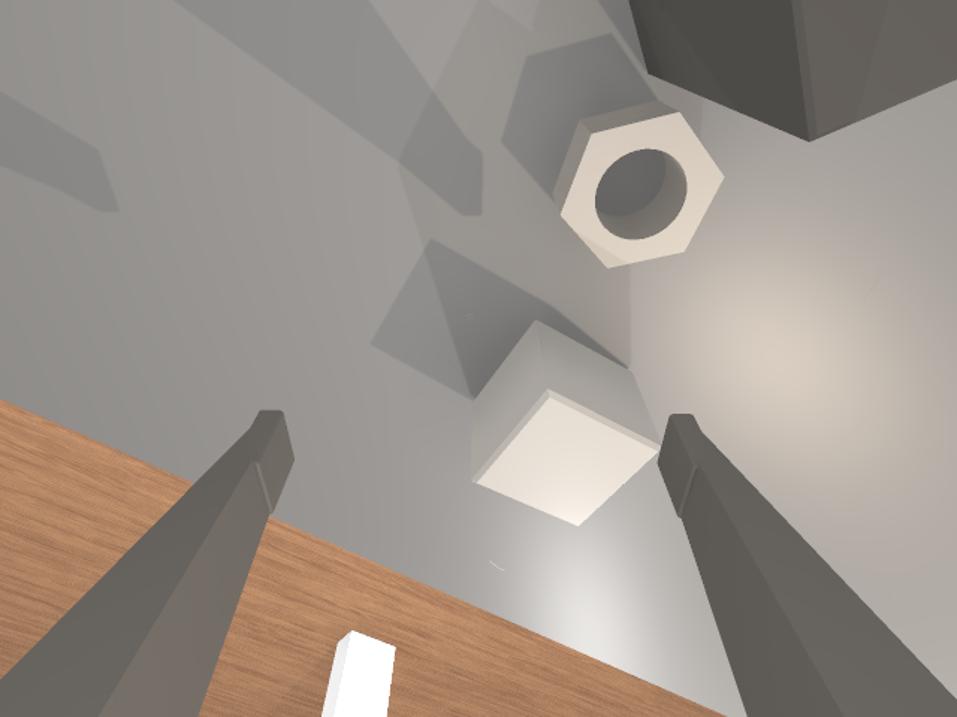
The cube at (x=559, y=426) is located 3.5 centimeters from the end effector's fingertips.
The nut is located 8.8 centimeters from the end effector's fingertips.
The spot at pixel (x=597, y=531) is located 14.4 centimeters from the end effector's fingertips.
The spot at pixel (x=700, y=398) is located 11.4 centimeters from the end effector's fingertips.
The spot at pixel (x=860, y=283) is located 14.6 centimeters from the end effector's fingertips.
